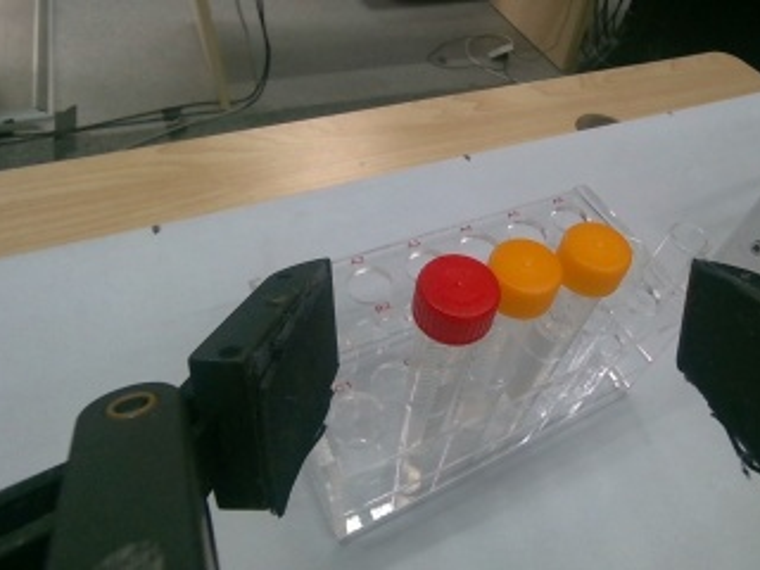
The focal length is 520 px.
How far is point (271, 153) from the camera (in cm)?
37.1
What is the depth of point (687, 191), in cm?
37.3
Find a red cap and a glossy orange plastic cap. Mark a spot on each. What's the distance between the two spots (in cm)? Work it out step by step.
Red cap: at (454, 305), depth ≈ 12.1 cm
Glossy orange plastic cap: at (523, 264), depth ≈ 13.8 cm
Gap in the image plane ≈ 2.1 cm
Depth gap = 13.8 - 12.1 = 1.7 cm
Straight-line distance = √(gap in the image plane² + depth gap²) = √(2.1² + 1.7²) = 2.7 cm
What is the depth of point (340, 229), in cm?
30.5
